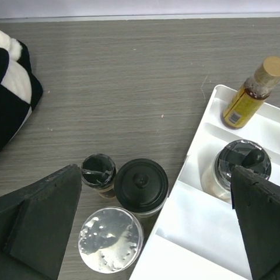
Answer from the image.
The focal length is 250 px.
which closer to hand, the silver-lidded jar at (x=109, y=239) or the slim yellow bottle at (x=254, y=96) - The silver-lidded jar
end effector to the black-lidded jar at (x=142, y=184) axial - 0.061m
required lateral move for the small dark bottle at (x=97, y=171) - Left
the small dark bottle at (x=97, y=171) approach depth from the gripper tips - 0.077m
left/right shift for the black-lidded jar at (x=142, y=184) - Left by 0.017m
